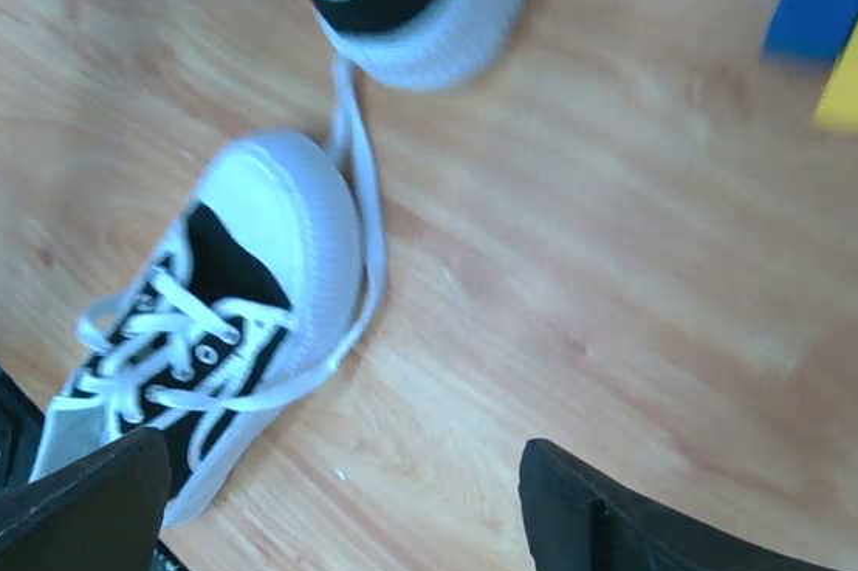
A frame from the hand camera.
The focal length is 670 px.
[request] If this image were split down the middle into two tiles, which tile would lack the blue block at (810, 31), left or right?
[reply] left
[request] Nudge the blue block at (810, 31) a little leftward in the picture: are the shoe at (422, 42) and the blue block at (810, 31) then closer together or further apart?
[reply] closer together
